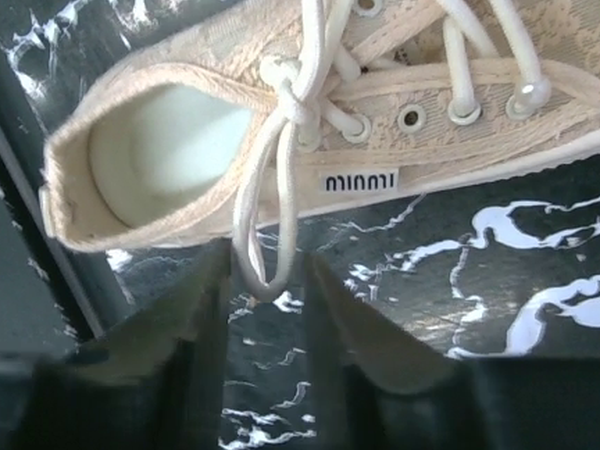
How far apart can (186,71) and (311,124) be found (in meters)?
0.04

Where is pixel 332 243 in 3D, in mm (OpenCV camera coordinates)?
(14, 8, 239)

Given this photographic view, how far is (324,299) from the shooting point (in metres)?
0.11

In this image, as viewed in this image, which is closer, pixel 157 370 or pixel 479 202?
pixel 157 370

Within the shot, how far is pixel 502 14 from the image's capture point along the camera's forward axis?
142 mm

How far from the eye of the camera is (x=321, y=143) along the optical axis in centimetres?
16.0

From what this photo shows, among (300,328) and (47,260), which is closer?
(300,328)

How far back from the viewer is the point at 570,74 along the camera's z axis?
14.8cm

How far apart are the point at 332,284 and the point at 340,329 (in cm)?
2.5

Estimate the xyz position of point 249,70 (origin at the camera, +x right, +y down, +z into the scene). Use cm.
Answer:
(-1.4, -4.3, 14.8)

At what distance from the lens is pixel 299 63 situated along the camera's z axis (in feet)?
0.46

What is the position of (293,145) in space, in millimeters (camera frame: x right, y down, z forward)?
(-2, -21, 143)

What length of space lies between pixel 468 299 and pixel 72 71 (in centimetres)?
20.5

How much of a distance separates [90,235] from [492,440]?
6.25 inches

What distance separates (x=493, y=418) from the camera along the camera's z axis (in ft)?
0.11

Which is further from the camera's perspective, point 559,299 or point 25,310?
point 25,310

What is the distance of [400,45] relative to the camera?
0.15 meters

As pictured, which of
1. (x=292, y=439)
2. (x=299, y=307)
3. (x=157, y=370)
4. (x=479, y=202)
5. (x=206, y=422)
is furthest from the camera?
(x=292, y=439)

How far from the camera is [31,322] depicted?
0.976ft

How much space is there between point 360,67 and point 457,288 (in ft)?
0.38

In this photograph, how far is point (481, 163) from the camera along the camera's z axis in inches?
6.56

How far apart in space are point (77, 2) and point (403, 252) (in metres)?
0.18

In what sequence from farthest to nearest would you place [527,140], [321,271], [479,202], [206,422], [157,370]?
1. [479,202]
2. [527,140]
3. [321,271]
4. [206,422]
5. [157,370]
